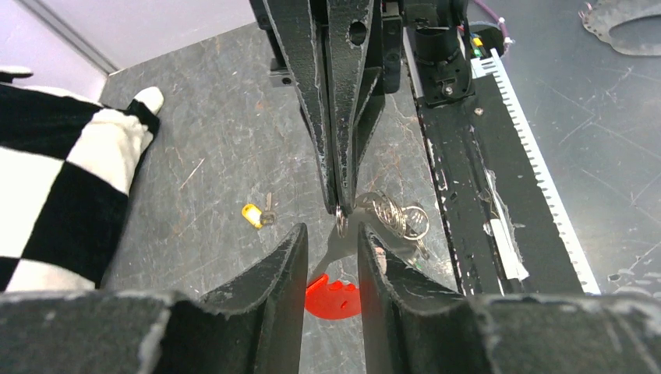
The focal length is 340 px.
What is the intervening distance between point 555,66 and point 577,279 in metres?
0.290

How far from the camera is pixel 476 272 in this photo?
373mm

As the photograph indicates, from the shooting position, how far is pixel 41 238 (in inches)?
17.06

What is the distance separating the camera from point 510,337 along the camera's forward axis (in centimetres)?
3.1

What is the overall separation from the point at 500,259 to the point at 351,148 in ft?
0.964

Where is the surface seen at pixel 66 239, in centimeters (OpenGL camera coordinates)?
(-37.0, -7.1, -45.9)

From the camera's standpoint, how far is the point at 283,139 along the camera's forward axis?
0.552 metres

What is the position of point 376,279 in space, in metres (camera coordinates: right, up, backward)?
(0.011, -0.024, -0.089)

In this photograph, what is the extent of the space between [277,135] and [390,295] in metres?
0.511

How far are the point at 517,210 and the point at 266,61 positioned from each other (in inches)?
20.37

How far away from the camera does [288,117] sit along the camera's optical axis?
0.572 meters

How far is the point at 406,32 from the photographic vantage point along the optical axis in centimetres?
53.8

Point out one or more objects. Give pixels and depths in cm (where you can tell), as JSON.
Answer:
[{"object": "yellow key", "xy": [250, 215], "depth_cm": 49.8}, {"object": "table", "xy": [226, 139], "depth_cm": 59.4}, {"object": "keyring", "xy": [390, 215]}, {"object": "red tag", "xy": [331, 294]}]

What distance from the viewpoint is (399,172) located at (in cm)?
45.9

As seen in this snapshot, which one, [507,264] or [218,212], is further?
[218,212]

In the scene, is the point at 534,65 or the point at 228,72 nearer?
the point at 534,65

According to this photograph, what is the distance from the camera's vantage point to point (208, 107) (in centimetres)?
65.0

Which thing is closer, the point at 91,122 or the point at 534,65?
the point at 534,65
